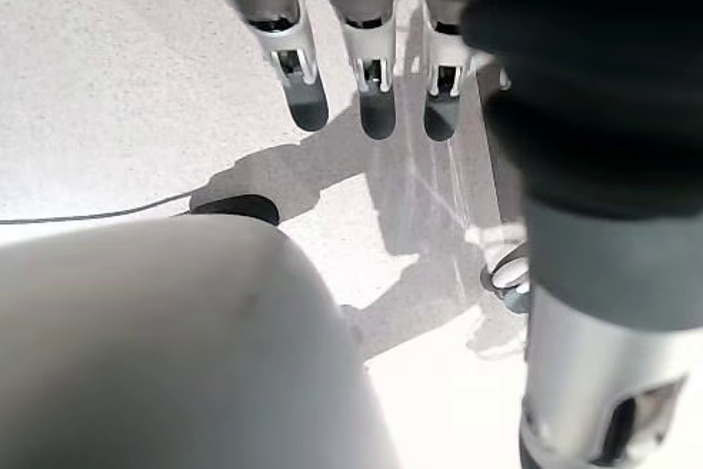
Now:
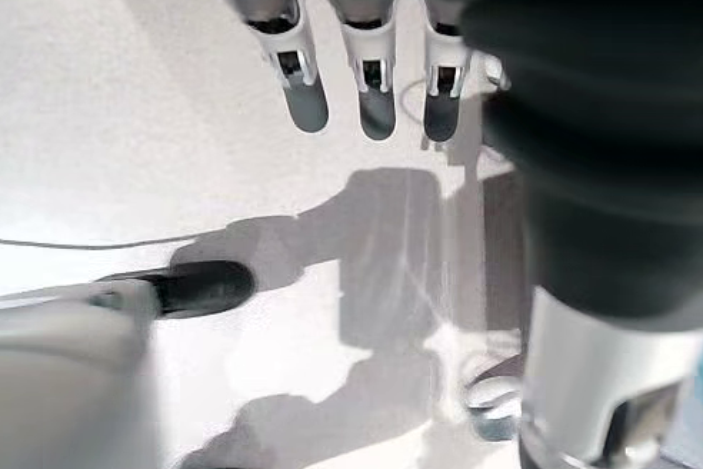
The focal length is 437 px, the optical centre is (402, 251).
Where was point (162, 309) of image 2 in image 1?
hidden
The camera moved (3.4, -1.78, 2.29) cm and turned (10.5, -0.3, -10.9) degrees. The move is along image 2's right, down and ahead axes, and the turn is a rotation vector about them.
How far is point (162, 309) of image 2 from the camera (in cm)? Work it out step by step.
Match in image 1: hidden, so can't triangulate
Estimated depth ≈ 56.6 cm
